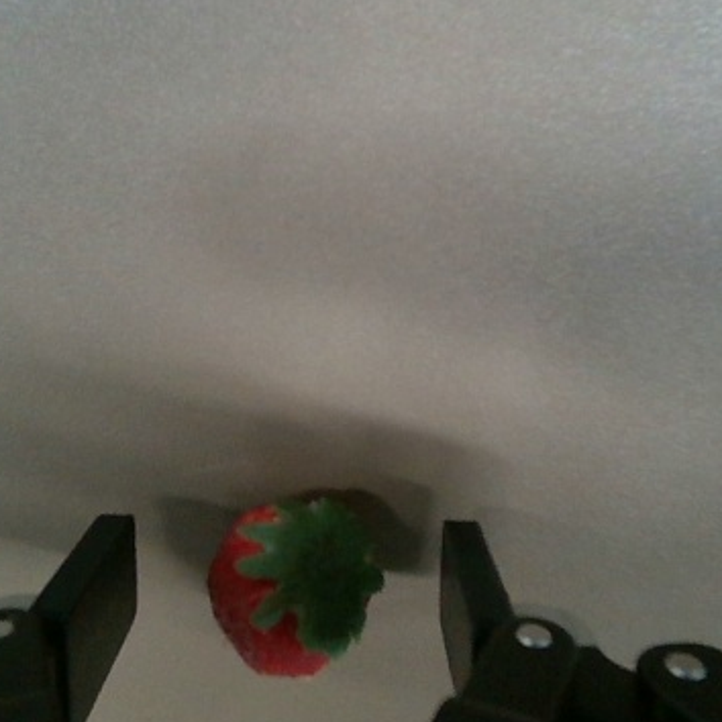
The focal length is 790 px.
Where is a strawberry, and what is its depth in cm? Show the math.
Location: (296, 578)
Endpoints: (265, 506), (326, 666)
Size in the image = sqrt((326 - 265)^2 + (666 - 506)^2) = 171 px
True size ≈ 3.1 cm
Depth = focal length * true size / size in the image = 790 * 3.1 / 171 = 14.3 cm
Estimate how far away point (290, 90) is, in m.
0.132
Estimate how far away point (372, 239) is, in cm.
13.9
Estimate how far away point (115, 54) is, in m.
0.132
